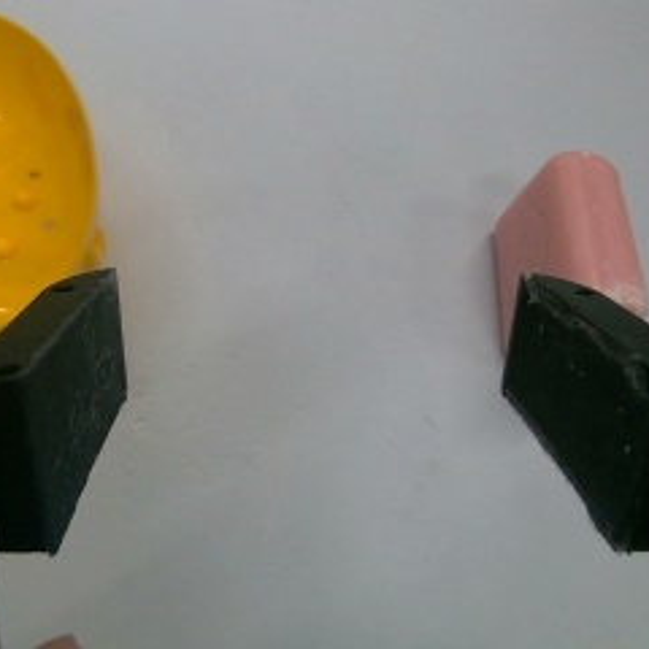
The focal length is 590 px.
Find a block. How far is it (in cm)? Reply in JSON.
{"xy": [563, 233], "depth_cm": 21.3}
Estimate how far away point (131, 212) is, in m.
0.240
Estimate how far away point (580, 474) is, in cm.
8.7
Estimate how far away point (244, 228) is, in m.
0.247
